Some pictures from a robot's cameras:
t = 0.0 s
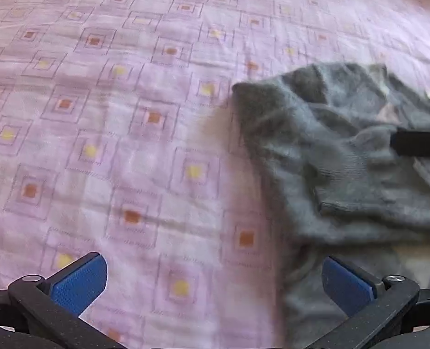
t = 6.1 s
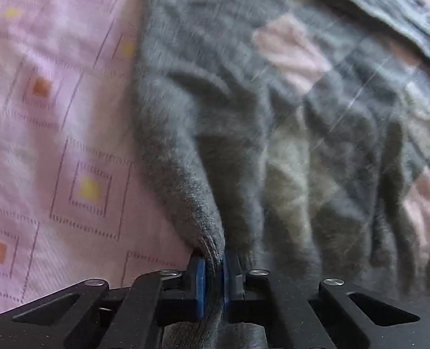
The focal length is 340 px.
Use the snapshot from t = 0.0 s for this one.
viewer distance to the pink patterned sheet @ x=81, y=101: 28.1 cm
